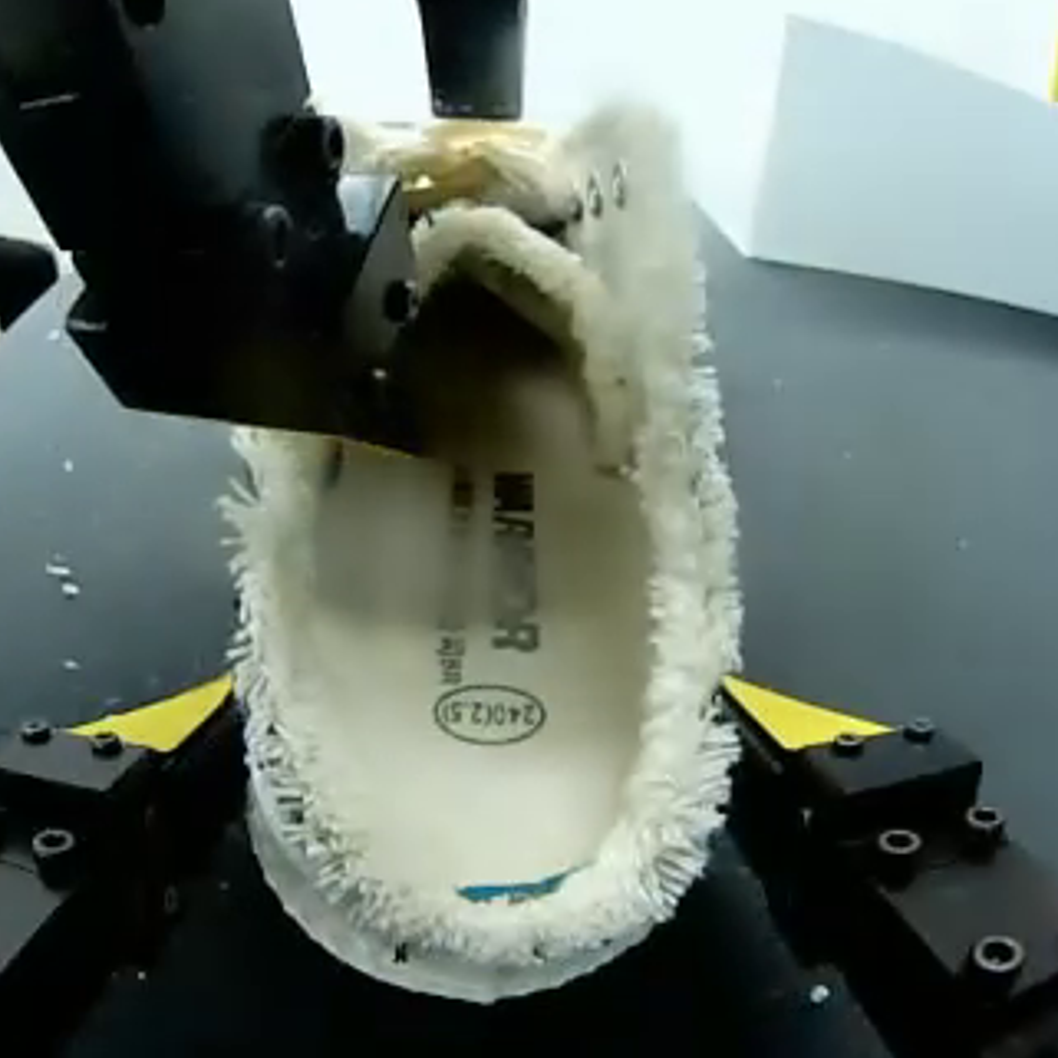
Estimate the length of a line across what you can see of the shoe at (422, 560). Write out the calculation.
Actual size ≈ 7.3 cm
Edge pixels: (233, 572), (736, 542)
Size in pixels = √((736 - 233)² + (572 - 542)²) = 504 px
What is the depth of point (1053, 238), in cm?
32.7
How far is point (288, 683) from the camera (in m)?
0.090
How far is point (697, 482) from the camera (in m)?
0.097
